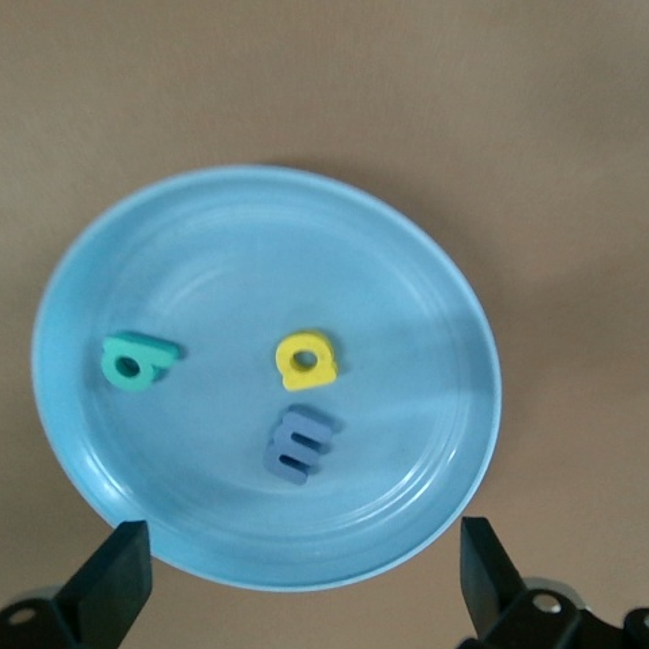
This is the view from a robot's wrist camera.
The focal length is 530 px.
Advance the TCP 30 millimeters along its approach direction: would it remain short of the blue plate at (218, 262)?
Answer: yes
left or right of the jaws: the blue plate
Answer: left
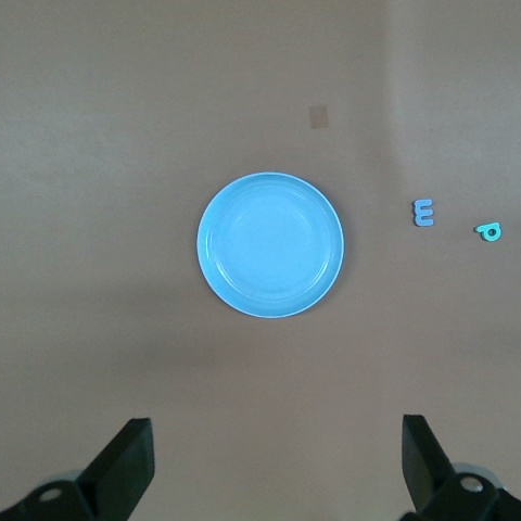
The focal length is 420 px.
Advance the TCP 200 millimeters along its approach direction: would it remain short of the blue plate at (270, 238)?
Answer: yes
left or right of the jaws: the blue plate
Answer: left
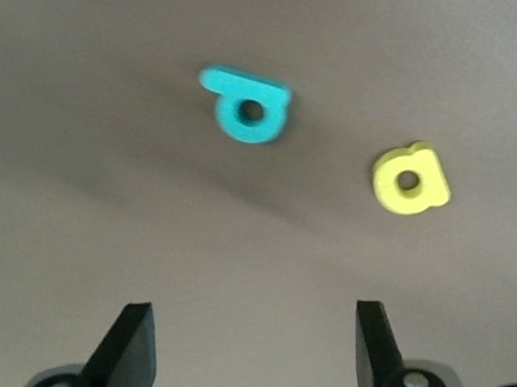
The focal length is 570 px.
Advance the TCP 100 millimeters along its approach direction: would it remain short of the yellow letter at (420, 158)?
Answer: no
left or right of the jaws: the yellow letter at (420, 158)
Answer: right
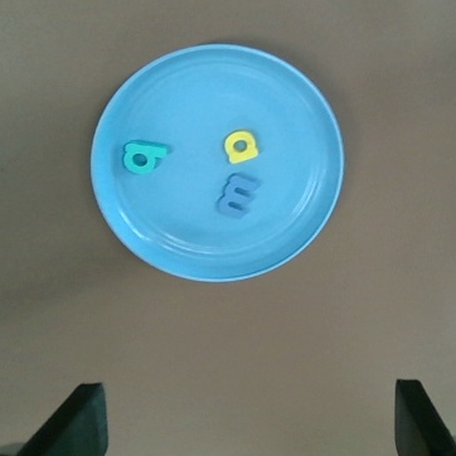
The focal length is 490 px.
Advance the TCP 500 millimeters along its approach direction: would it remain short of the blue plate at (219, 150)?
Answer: no
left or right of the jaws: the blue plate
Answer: left
